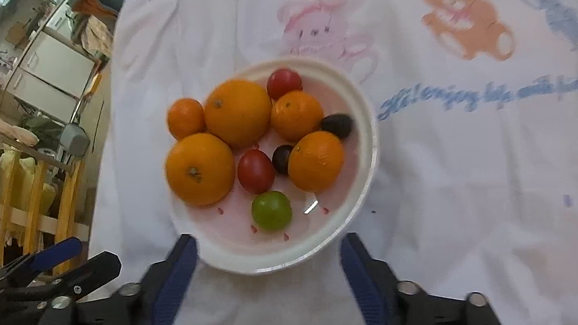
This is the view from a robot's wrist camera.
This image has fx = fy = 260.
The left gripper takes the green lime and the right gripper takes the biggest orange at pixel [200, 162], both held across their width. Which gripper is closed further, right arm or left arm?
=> Left arm
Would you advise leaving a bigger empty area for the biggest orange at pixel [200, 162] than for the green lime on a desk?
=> Yes
